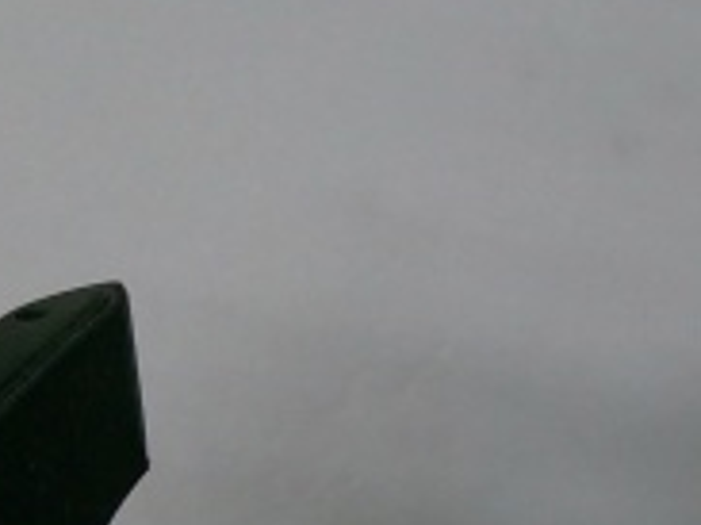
**Question:** Along the viewing direction, how far away is the point at column 235, row 266 in centimetres? Number only.
**Answer:** 16.9

**Question:** Of the point at column 618, row 519 and the point at column 361, row 247, which lies nearer to the camera?
**Answer:** point at column 618, row 519

**Question:** From the camera, how far is the point at column 178, row 247 in centimetres? Number only.
**Answer:** 17.4

**Question:** Depth reading at the point at column 9, row 197 in centimetres? Number only.
**Answer:** 18.8

**Question:** From the camera, how far is the point at column 174, row 354 in centimetres? Number only.
**Answer:** 15.8

**Question:** How far back from the lens is the point at column 181, row 90 in centimetres? Number only.
**Answer:** 20.3

